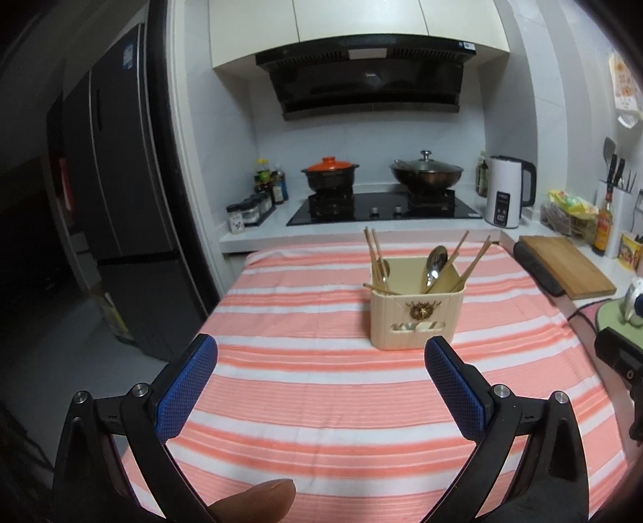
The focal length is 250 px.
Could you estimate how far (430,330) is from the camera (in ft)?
1.266

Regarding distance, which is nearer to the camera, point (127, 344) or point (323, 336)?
point (323, 336)

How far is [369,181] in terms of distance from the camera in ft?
4.127

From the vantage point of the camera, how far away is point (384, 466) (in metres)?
0.238

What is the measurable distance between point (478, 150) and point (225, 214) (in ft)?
4.316

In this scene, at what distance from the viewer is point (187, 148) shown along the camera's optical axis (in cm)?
67.6

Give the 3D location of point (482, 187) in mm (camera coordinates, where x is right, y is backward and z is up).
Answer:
(858, -1052, 414)

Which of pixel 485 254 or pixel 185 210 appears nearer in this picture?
pixel 485 254

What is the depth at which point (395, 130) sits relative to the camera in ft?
3.599

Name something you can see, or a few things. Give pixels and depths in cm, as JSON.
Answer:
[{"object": "pink-and-white striped tablecloth", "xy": [306, 386], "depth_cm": 37.7}, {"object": "cream utensil holder", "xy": [416, 312], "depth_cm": 36.9}, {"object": "fridge", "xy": [117, 193], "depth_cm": 80.1}]

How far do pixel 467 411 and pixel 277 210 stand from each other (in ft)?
3.760

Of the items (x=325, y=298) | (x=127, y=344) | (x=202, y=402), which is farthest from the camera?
(x=127, y=344)

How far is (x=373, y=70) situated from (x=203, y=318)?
1.341m

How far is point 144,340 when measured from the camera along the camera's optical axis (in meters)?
1.301

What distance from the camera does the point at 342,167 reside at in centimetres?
93.9

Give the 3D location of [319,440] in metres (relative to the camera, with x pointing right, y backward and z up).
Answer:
(0.001, -0.288, -0.246)

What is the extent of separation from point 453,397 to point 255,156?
1.361m

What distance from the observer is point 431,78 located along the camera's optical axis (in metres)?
0.789
